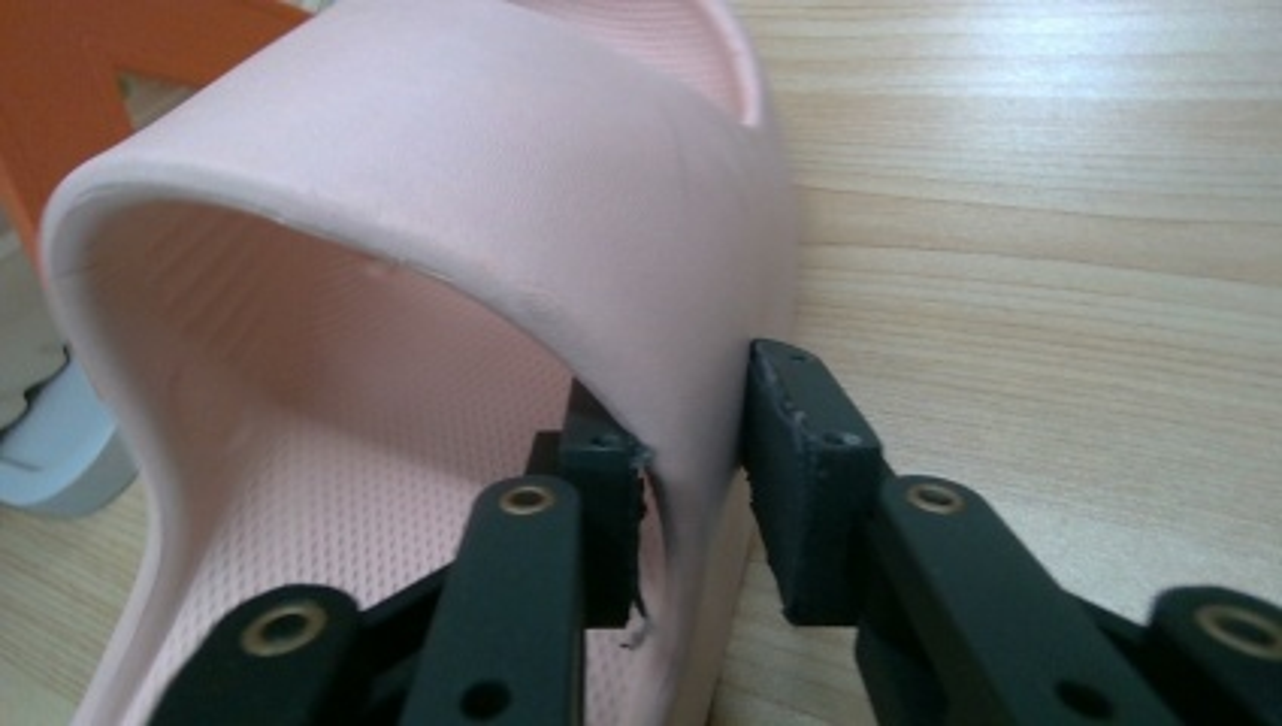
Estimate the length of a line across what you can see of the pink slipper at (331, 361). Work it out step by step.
True size ≈ 9.8 cm
Edge pixels: (86, 363), (746, 360)
Apparent size = √((746 − 86)² + (363 − 360)²) = 660 px
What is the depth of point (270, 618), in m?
0.057
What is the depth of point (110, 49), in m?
0.160
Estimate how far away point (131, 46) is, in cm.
16.5
